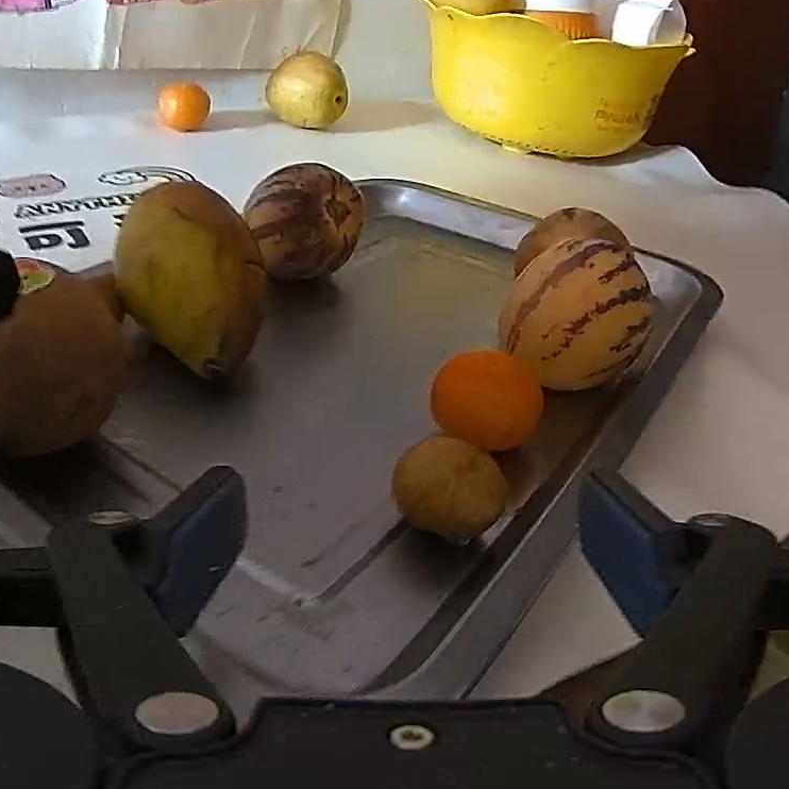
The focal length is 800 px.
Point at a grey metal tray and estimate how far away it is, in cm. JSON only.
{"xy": [340, 412], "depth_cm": 25.2}
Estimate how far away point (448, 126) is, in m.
0.601
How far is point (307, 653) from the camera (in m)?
0.159
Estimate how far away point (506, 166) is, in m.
0.532
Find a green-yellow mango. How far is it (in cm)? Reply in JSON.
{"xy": [191, 278], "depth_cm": 24.4}
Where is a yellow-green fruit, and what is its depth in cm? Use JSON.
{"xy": [306, 90], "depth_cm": 52.4}
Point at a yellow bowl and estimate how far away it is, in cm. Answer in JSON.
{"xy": [546, 82], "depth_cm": 51.0}
